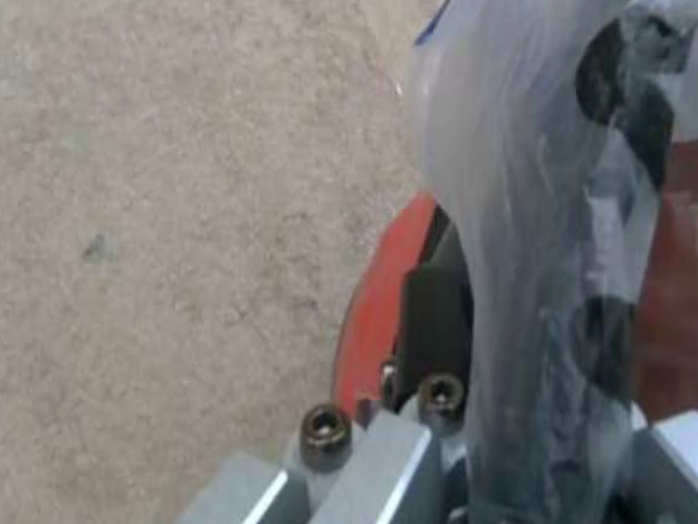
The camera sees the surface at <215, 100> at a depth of 39 centimetres.
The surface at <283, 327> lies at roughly 38 centimetres from the camera.
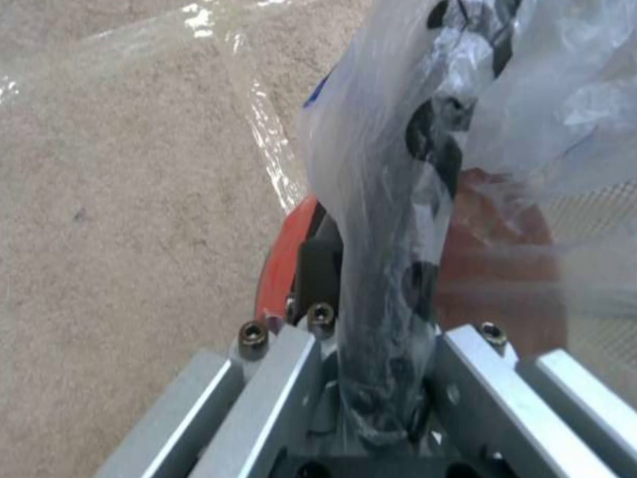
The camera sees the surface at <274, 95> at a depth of 48 centimetres.
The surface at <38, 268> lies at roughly 34 centimetres from the camera.
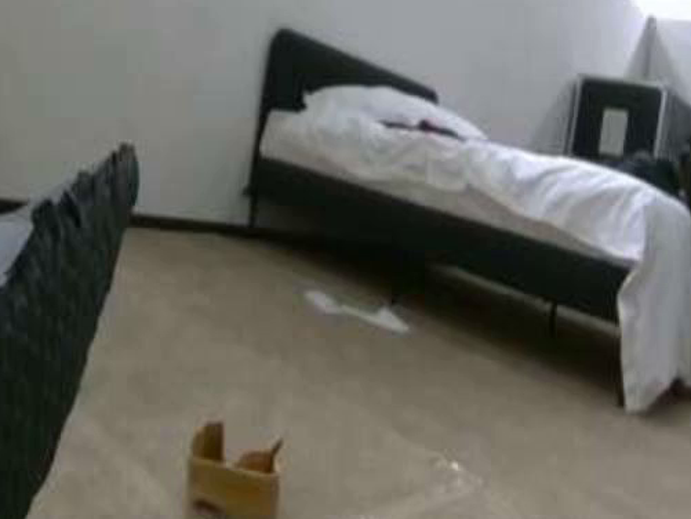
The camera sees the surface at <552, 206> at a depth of 228 centimetres.
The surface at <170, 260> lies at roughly 255 centimetres from the camera.
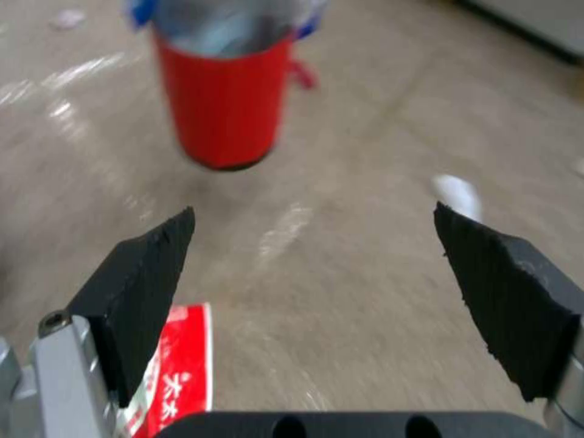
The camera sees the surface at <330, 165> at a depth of 65 centimetres.
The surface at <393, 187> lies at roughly 66 centimetres from the camera.
